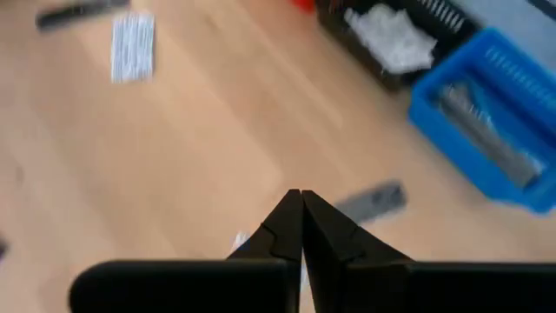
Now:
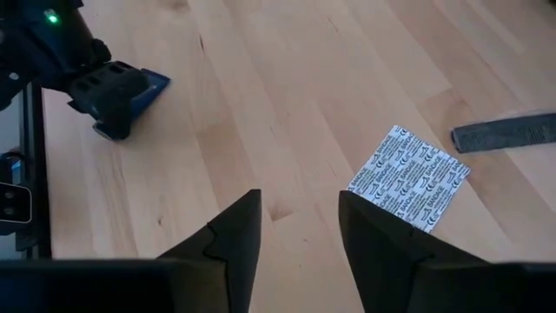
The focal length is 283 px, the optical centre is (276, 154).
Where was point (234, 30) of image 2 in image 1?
[60, 148]
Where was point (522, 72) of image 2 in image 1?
[347, 149]
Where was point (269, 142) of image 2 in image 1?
hidden
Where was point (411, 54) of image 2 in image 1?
[247, 146]
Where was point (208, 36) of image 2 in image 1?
[30, 161]
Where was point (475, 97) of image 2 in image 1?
[310, 185]
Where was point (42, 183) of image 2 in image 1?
out of view
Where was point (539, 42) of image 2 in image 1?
[358, 113]
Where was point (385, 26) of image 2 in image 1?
[218, 117]
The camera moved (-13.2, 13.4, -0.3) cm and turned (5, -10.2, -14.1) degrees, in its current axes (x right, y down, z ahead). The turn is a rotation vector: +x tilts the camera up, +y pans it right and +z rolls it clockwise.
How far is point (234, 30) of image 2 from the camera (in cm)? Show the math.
In image 1: (60, 148)
Lens distortion: small
Corrected for the turn = (60, 148) rotated by (-5, 10.2, 14.1) degrees = (135, 131)
Parallax in y = 131 - 30 = 101 px
Pixels from centre = 131 - 154 = -23 px
Depth = (focal length * move down - pixels from centre * move ahead) / parallax = (283 * 13.4 - (-23) * (-0.3)) / 101 = (3792.2 - 6.9) / 101 = 3785.3 / 101 = 37.5 cm
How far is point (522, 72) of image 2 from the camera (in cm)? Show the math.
In image 1: (347, 149)
Lens distortion: small
Corrected for the turn = (347, 149) rotated by (-5, 10.2, 14.1) degrees = (400, 199)
Parallax in y = 199 - 72 = 127 px
Pixels from centre = 199 - 154 = 45 px
Depth = (focal length * move down - pixels from centre * move ahead) / parallax = (283 * 13.4 - 45 * (-0.3)) / 127 = (3792.2 - (-13.5)) / 127 = 3805.7 / 127 = 30.0 cm
